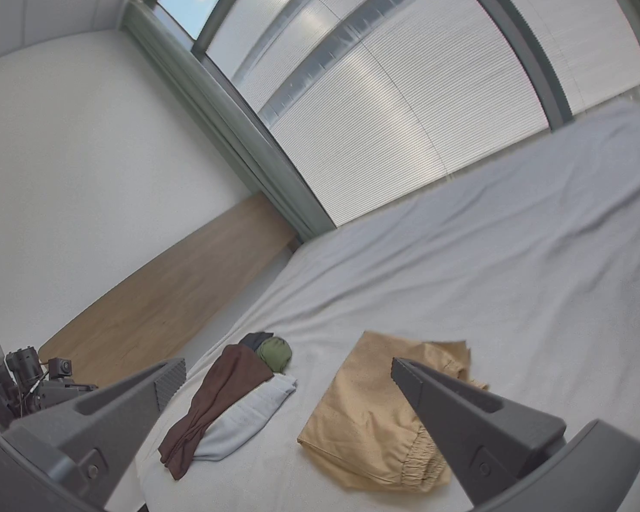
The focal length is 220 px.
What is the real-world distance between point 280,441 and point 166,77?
2.109 m

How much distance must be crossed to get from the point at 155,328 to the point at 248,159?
1.096 m

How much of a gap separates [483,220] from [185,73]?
178.2cm

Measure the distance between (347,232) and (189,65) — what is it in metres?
1.473

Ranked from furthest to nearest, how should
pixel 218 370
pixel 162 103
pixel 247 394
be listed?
pixel 162 103, pixel 218 370, pixel 247 394

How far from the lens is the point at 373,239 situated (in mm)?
912

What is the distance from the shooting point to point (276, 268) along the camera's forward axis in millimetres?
1392

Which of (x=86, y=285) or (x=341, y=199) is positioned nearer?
(x=86, y=285)

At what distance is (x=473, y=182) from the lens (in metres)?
0.767

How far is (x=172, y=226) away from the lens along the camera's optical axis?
1004 millimetres

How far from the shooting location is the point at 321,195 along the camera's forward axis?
4.678 feet

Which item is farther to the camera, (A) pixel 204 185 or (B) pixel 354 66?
(A) pixel 204 185

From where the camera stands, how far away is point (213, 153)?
132.7 cm

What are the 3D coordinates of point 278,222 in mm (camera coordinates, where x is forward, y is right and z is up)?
(1457, -276, 222)

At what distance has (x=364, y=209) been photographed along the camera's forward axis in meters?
1.361

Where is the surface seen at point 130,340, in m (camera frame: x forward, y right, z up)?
(0.683, -0.759, -0.358)

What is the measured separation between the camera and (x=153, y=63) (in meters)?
1.048

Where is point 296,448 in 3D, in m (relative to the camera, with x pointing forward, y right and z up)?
(0.326, -0.031, -0.344)

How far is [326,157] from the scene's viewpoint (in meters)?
1.273

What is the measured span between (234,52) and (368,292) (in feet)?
5.378

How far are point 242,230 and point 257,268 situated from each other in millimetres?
239

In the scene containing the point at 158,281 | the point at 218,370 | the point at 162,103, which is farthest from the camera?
the point at 162,103

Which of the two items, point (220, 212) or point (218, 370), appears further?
point (220, 212)
